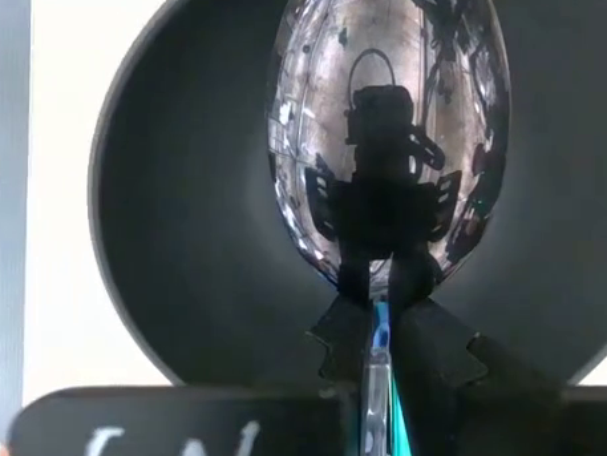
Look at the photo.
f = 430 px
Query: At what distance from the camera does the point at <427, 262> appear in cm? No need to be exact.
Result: 9
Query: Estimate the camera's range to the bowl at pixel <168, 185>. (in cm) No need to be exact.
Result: 13
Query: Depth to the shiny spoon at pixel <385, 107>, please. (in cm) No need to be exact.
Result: 8
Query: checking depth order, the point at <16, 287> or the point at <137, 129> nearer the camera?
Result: point at <137, 129>
